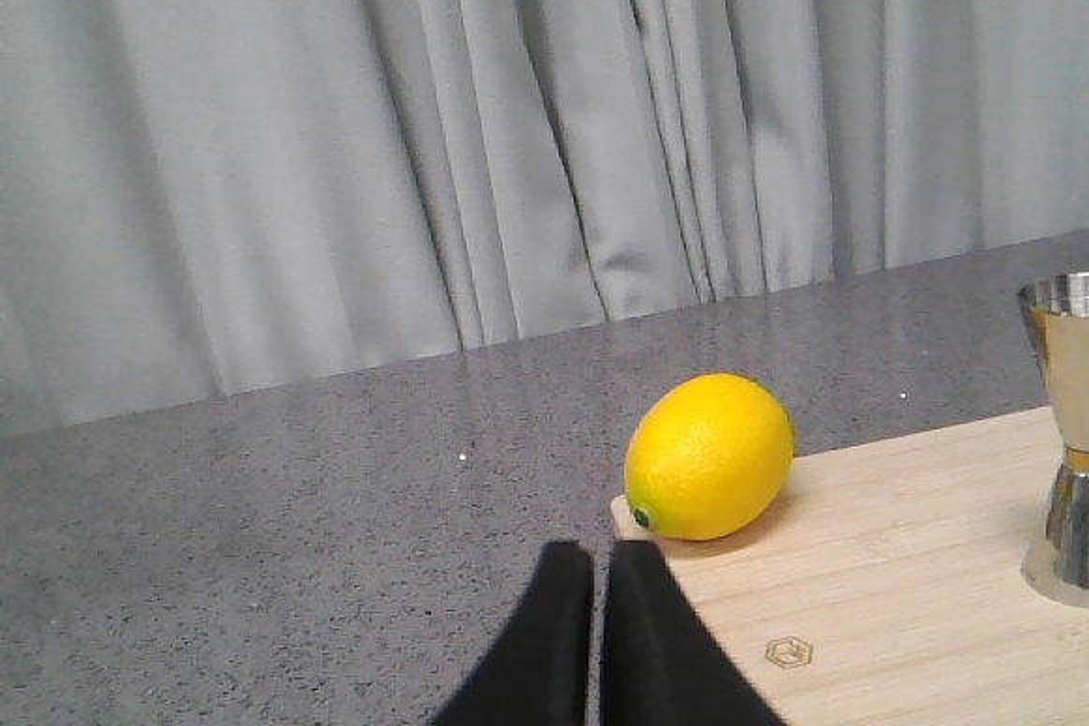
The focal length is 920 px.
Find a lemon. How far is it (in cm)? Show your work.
Location: (715, 445)
Edge pixels: (642, 524), (772, 394)
Size in the image = √((772 − 642)² + (524 − 394)²) = 184 px
Real size ≈ 8.2 cm
Distance from the camera = focal length × real size ÷ size in the image = 920 × 8.2 ÷ 184 = 41.0 cm
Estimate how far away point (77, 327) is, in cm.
68.8
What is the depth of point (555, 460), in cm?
54.9
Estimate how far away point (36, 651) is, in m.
0.433
